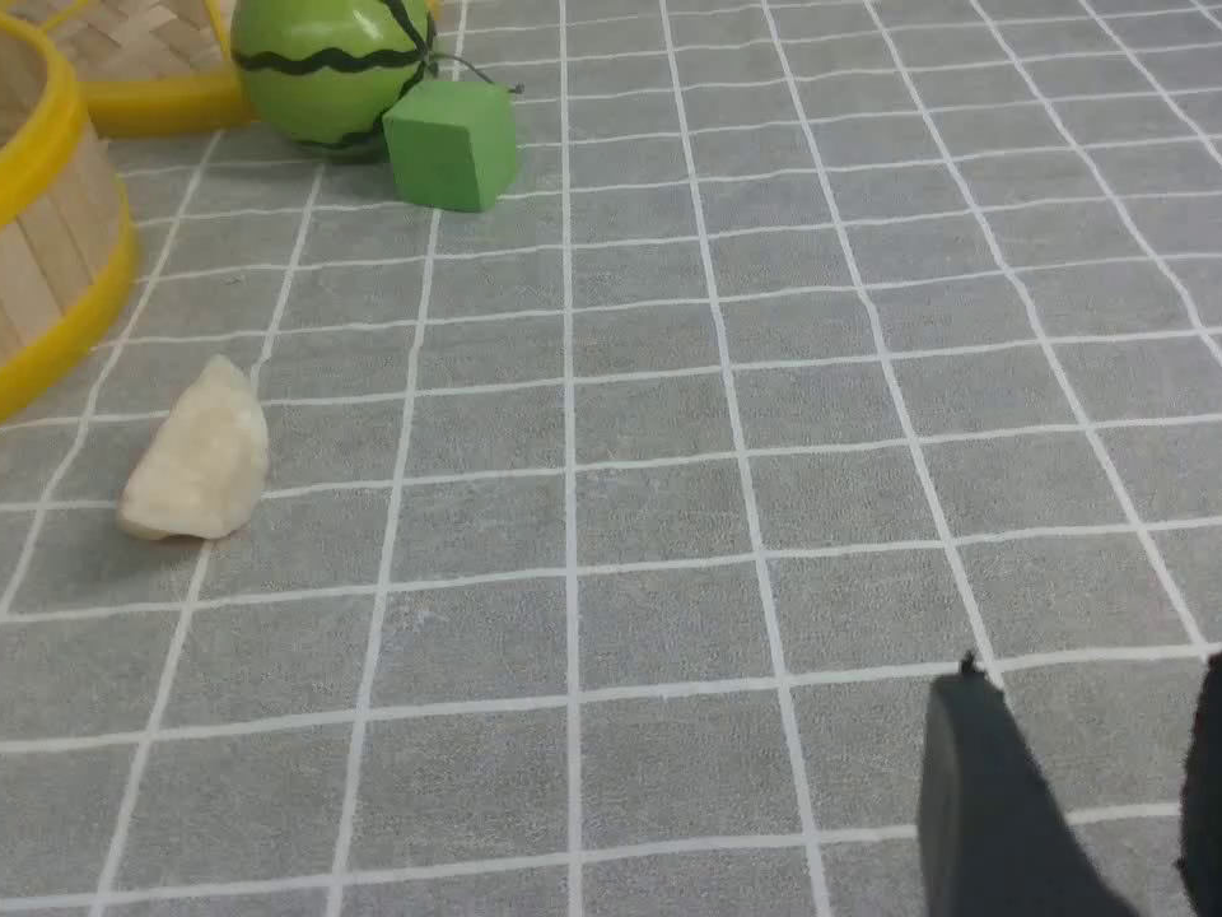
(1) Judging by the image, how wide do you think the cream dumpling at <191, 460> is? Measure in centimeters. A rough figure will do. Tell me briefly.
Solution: For the cream dumpling at <191, 460>, the width is 3 cm.
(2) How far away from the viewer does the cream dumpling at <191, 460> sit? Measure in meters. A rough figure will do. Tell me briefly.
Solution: Measured from the camera, the cream dumpling at <191, 460> is 0.31 m away.
